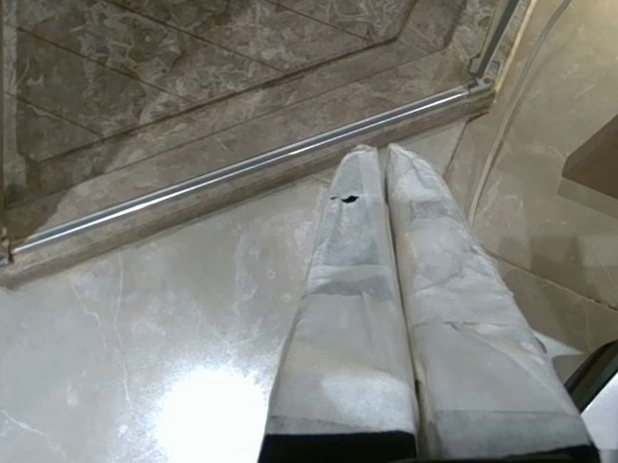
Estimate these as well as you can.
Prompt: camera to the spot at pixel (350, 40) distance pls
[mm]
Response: 647 millimetres

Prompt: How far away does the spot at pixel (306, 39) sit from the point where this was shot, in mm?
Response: 645 millimetres

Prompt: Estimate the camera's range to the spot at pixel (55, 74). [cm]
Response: 62.6 centimetres

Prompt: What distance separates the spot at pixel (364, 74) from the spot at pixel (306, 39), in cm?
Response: 7.2 centimetres

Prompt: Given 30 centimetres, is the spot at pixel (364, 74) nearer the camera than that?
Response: no

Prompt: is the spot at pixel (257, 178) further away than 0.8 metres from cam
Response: no

